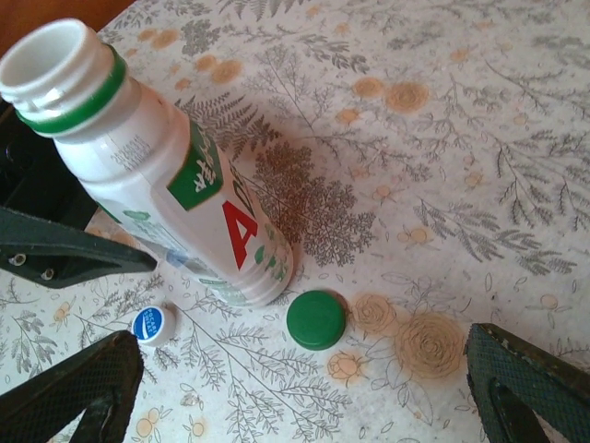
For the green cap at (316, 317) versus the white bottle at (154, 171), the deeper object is the green cap.
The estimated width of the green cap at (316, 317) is 4.0 centimetres.
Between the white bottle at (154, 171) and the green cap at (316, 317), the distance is 15.1 centimetres.
